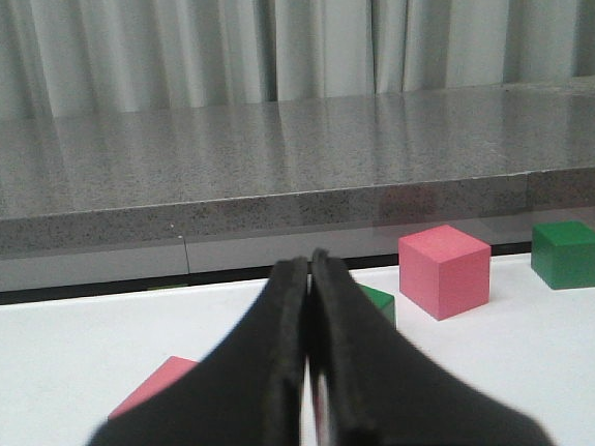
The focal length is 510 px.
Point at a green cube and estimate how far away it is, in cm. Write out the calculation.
Pixel: (568, 254)
Edge pixels: (569, 221), (569, 288)
Span in the image = 288 - 221 = 67 px
Physical span ≈ 6.6 cm
Depth = focal length × physical span / span in the image = 510 × 6.6 / 67 = 50.2 cm
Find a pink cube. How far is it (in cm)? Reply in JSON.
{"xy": [444, 271], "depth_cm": 45.0}
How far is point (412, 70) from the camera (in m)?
1.141
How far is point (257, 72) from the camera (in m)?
1.115
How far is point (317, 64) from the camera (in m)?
1.151
